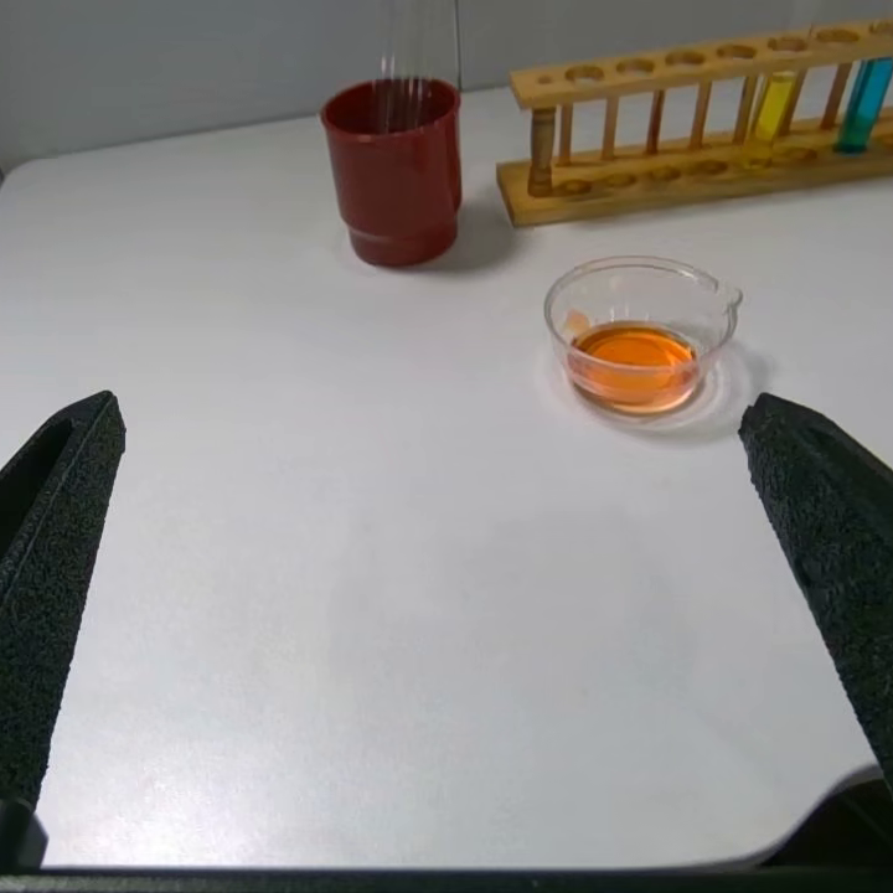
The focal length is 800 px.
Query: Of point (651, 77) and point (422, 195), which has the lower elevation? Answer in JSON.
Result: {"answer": "point (422, 195)"}
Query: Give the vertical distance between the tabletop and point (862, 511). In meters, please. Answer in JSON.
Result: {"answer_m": 0.203}
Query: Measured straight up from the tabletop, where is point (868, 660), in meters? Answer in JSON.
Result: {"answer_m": 0.194}
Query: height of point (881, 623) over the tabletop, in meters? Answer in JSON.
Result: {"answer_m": 0.198}
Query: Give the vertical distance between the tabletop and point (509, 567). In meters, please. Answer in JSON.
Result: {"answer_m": 0.000}
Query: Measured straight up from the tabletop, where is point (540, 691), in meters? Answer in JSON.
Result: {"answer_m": 0.000}
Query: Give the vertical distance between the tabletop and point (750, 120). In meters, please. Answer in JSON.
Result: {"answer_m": 0.026}
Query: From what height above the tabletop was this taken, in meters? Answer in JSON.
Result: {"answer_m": 0.284}
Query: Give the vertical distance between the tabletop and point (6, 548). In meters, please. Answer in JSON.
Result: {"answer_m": 0.216}
